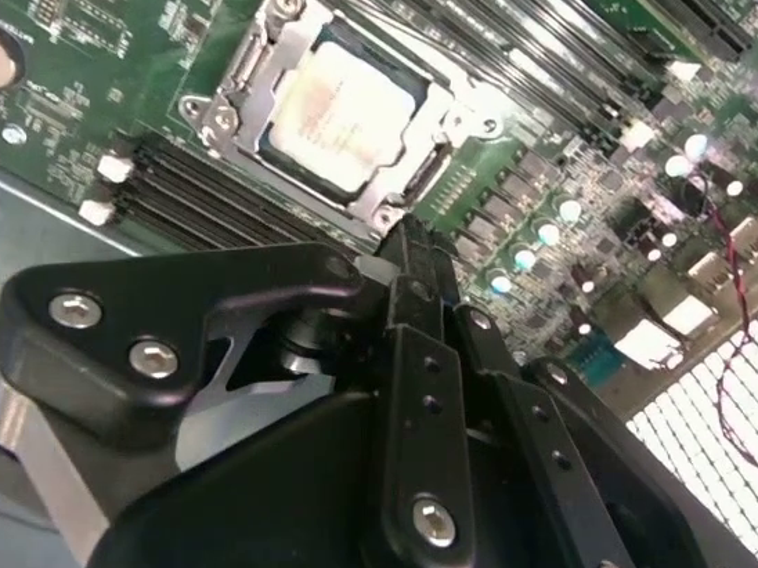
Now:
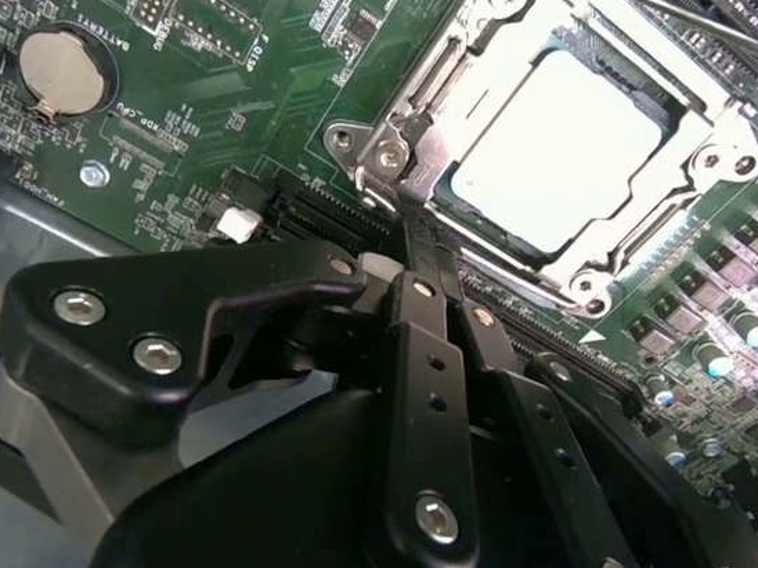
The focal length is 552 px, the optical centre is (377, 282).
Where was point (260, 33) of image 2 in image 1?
[125, 30]
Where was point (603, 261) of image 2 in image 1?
[399, 200]
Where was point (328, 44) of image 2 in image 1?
[174, 38]
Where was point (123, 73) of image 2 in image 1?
[30, 59]
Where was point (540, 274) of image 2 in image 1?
[349, 210]
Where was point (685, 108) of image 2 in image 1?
[430, 82]
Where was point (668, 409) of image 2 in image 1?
hidden
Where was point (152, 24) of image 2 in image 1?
[48, 23]
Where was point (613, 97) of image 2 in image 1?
[374, 74]
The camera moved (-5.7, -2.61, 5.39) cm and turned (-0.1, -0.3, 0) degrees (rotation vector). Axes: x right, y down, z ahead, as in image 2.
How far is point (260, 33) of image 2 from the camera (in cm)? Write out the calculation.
In image 1: (125, 30)
Lens distortion: small
With the camera's turn undone = (125, 30) rotated by (0.1, 0.3, 0) degrees = (128, 29)
Disparity in x = 128 - 260 = -132 px
Pixels from centre = 128 - 377 = -249 px
Depth = (focal length * move right - pixels from centre * move ahead) / disparity = (552 * (-5.7) - (-249) * 5.39) / (-132) = (-3146.4 - (-1342.11)) / (-132) = -1804.29 / (-132) = 13.7 cm
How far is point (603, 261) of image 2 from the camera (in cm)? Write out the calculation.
In image 1: (399, 200)
Lens distortion: small
With the camera's turn undone = (399, 200) rotated by (0.1, 0.3, 0) degrees = (402, 199)
Disparity in x = 402 - 603 = -201 px
Pixels from centre = 402 - 377 = 25 px
Depth = (focal length * move right - pixels from centre * move ahead) / disparity = (552 * (-5.7) - 25 * 5.39) / (-201) = (-3146.4 - 134.75) / (-201) = -3281.15 / (-201) = 16.3 cm
